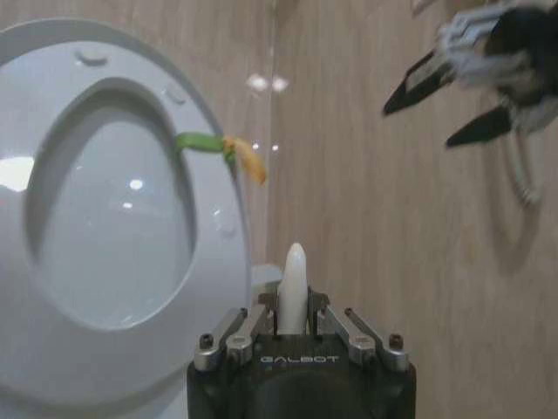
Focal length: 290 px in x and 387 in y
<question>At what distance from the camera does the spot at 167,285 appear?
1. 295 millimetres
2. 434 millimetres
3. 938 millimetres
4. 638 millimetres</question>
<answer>2</answer>
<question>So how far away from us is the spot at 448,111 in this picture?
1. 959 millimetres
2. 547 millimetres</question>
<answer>2</answer>
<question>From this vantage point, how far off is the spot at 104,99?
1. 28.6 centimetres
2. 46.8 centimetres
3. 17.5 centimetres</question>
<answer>2</answer>
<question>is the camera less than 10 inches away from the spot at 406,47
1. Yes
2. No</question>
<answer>2</answer>
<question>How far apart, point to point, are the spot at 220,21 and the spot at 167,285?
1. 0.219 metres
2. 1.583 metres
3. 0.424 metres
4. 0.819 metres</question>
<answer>4</answer>
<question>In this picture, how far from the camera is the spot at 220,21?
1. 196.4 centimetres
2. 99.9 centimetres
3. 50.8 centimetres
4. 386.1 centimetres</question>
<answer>2</answer>
